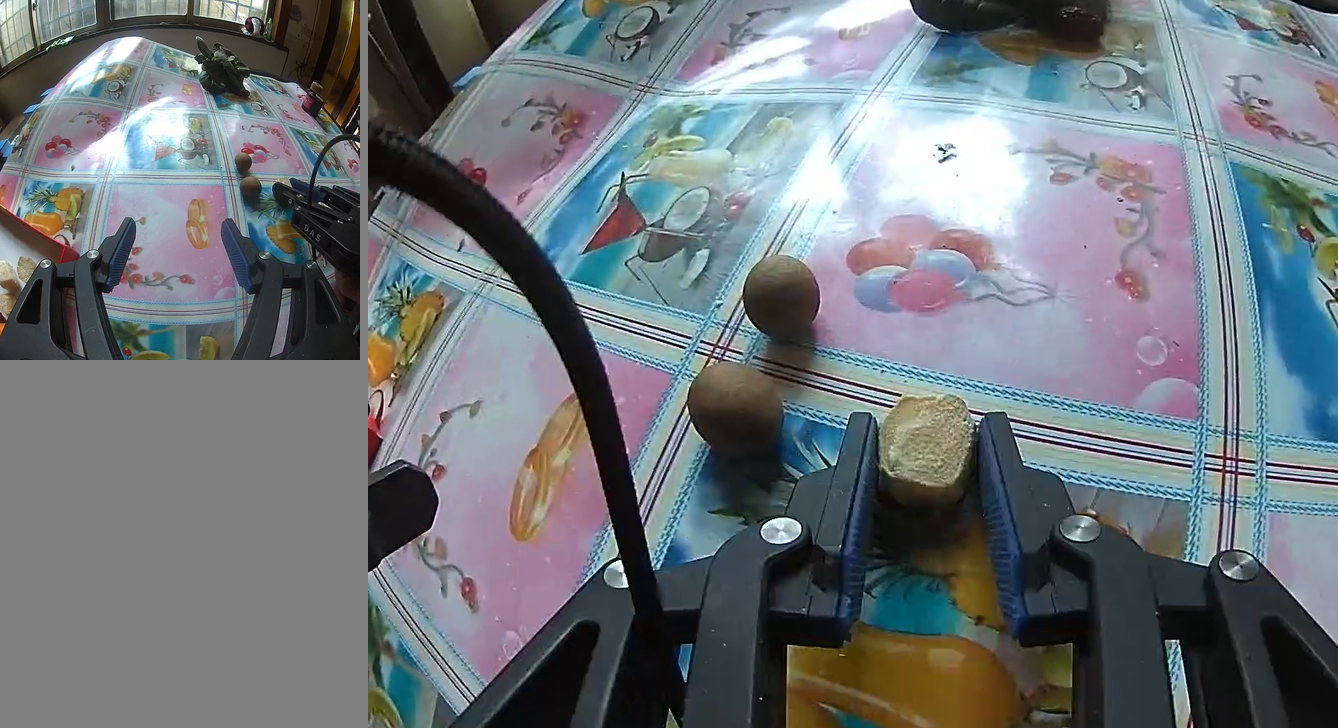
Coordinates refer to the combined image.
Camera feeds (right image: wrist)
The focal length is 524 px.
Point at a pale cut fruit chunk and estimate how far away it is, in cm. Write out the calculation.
Position in the image: (924, 449)
Opposite edges: (926, 394), (926, 507)
Size in the image = 507 - 394 = 113 px
Physical size: about 2.7 cm
Depth = focal length * physical size / size in the image = 524 * 2.7 / 113 = 12.5 cm
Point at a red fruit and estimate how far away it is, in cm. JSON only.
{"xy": [1078, 22], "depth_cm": 25.4}
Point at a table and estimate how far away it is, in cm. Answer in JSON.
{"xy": [1000, 224], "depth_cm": 17.5}
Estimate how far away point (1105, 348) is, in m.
0.142
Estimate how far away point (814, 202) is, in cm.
18.8
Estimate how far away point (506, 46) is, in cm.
27.4
